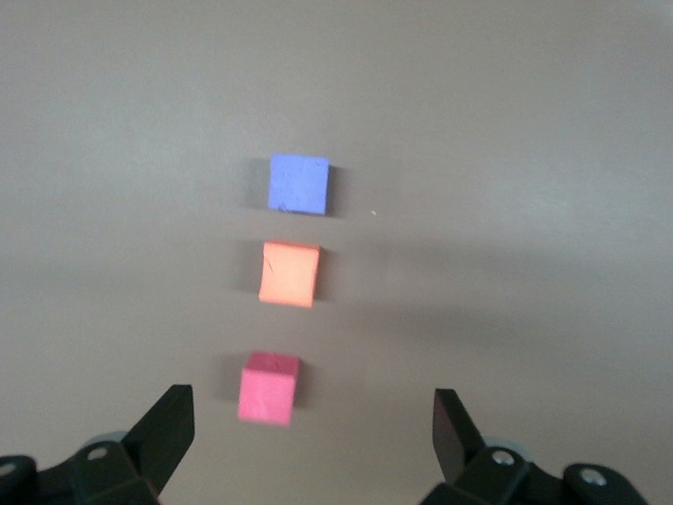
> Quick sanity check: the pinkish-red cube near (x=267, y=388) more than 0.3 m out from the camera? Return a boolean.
True
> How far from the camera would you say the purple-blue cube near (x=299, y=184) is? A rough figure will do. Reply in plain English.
Looks like 0.43 m.
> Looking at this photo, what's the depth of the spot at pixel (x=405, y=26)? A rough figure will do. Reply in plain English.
About 0.47 m from the camera.
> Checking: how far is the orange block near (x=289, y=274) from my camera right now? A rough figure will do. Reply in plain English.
About 0.44 m from the camera.
